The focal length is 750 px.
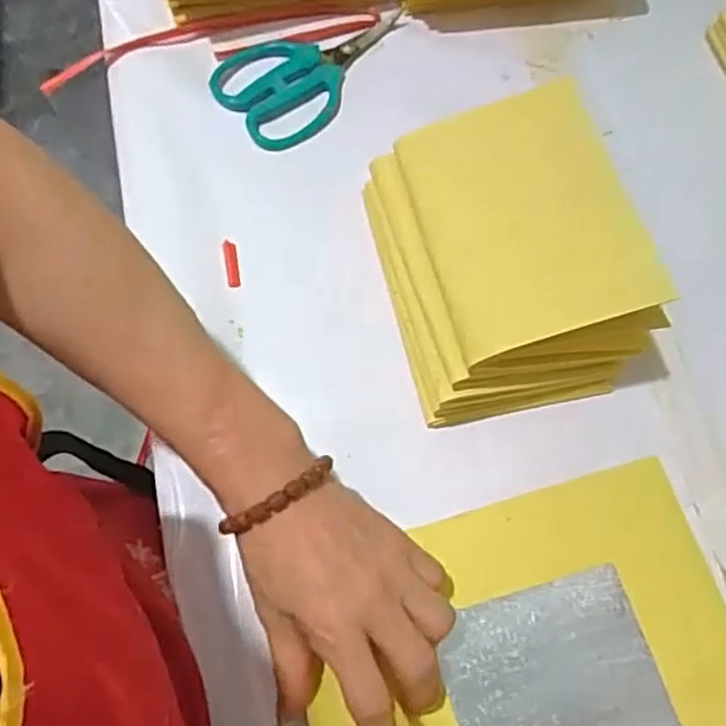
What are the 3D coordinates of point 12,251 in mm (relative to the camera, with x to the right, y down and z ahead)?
(-140, -45, 300)

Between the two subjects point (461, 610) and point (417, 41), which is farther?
point (417, 41)

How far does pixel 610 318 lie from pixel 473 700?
0.203 metres

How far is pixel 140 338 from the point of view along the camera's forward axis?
322mm

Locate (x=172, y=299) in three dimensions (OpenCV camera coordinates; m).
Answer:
(-0.087, -0.029, 0.341)

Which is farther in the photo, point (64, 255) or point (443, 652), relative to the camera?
point (443, 652)

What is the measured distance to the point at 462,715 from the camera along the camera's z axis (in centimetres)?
37.1

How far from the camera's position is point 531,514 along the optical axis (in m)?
0.411

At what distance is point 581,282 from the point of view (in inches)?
15.20

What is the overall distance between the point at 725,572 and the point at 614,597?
73 mm

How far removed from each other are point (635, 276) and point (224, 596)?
266 millimetres

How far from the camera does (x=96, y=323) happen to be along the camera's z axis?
308mm

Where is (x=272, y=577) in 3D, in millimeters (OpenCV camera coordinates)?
(-41, 96, 337)

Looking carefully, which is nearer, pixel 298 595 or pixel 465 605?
pixel 298 595

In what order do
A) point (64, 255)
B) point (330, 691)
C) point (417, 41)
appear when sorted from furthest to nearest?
point (417, 41) → point (330, 691) → point (64, 255)

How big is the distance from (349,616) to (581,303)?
19.1cm

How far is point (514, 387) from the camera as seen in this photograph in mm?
426

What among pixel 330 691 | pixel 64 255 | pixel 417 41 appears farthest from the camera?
pixel 417 41

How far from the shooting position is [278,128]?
1.709ft

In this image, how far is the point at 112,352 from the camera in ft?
1.036

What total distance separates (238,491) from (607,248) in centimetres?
22.2

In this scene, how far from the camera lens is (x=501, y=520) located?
0.410 m

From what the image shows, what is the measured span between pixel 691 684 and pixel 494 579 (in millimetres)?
109
